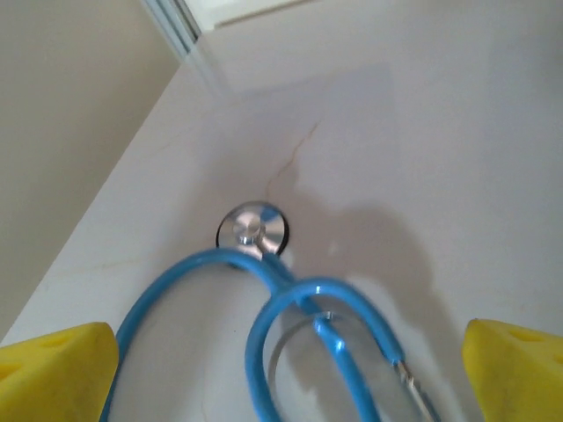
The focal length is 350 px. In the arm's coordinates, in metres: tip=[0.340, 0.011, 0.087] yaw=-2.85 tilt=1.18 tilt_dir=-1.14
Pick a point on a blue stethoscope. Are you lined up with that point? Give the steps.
Blue stethoscope: at (252, 233)
Going straight down, the gripper lands at: (342, 396)
Error right in the picture ≈ -0.041 m
Error up in the picture ≈ 0.090 m
Picture right, in the arm's axes = (cos(yaw), sin(yaw)) = (cos(-2.85), sin(-2.85)) = (-0.958, -0.287)
Picture up, in the arm's axes = (-sin(yaw), cos(yaw)) = (0.287, -0.958)
Move = error right × picture right + error up × picture up = -0.041 × (-0.958, -0.287) + 0.090 × (0.287, -0.958) = (0.065, -0.074) m
Goal = tip + move = (0.340, 0.011) + (0.065, -0.074) = (0.405, -0.063) m
Length of the move = √(0.065² + (-0.074)²) = 0.098 m
Lined up (within 0.02 m)? 0.098 ≥ 0.02, so no
